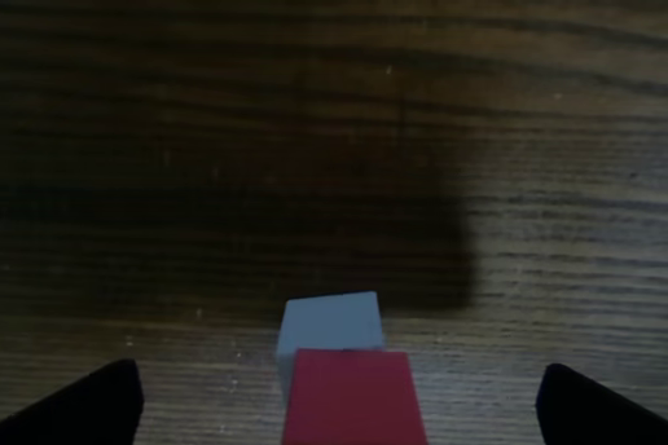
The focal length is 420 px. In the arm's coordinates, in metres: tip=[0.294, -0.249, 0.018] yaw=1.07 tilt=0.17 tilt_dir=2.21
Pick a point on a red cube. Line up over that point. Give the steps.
Red cube: pixel (355, 406)
Going straight down, the gripper lands at: (334, 325)
Gap right in the image ≈ 0.004 m
Gap up in the image ≈ 0.010 m, ignoring height (the point only appears below the landing spot because of the viewpoint)
Image right, in the arm's axes = (cos(yaw), sin(yaw)) = (cos(1.07), sin(1.07)) = (0.480, 0.877)
Image up, in the arm's axes = (-sin(yaw), cos(yaw)) = (-0.877, 0.480)
Move = gap right × image right + gap up × image up = 0.004 × (0.480, 0.877) + 0.010 × (-0.877, 0.480) = (-0.007, 0.008) m
Target = tip + move = (0.294, -0.249) + (-0.007, 0.008) = (0.287, -0.241) m
Distance to move = √((-0.007)² + 0.008²) = 0.011 m
Lined up already (within 0.02 m)? 0.011 < 0.02, so yes
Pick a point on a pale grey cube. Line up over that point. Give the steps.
Pale grey cube: pixel (330, 320)
Going straight down, the gripper lands at: (334, 325)
Gap right in the image ≈ 0.000 m
Gap up in the image ≈ 0.009 m
Image right, in the arm's axes = (cos(yaw), sin(yaw)) = (cos(1.07), sin(1.07)) = (0.480, 0.877)
Image up, in the arm's axes = (-sin(yaw), cos(yaw)) = (-0.877, 0.480)
Move = gap right × image right + gap up × image up = 0.000 × (0.480, 0.877) + 0.009 × (-0.877, 0.480) = (-0.008, 0.004) m
Target = tip + move = (0.294, -0.249) + (-0.008, 0.004) = (0.286, -0.245) m
Distance to move = √((-0.008)² + 0.004²) = 0.009 m
Lined up already (within 0.02 m)? 0.009 < 0.02, so yes
